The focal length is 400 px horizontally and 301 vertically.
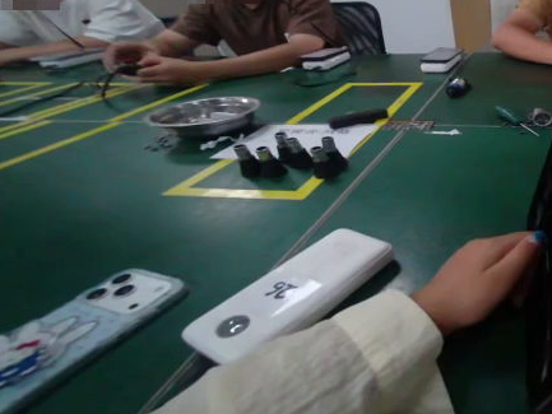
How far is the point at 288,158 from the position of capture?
642 millimetres

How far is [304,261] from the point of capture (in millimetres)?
390

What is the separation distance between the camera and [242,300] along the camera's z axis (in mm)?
380

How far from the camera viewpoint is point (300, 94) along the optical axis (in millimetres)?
984

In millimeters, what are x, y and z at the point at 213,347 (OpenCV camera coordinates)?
(-33, 124, 354)

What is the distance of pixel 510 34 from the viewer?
87.6cm

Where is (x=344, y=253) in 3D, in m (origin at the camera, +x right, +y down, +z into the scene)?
(0.053, 0.055, 0.381)

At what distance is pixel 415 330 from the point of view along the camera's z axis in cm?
26.2

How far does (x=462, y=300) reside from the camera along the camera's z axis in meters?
0.263

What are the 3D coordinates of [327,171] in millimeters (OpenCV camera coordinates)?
(58, -62, 590)

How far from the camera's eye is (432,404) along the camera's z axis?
0.267 metres

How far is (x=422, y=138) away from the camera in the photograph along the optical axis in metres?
0.624
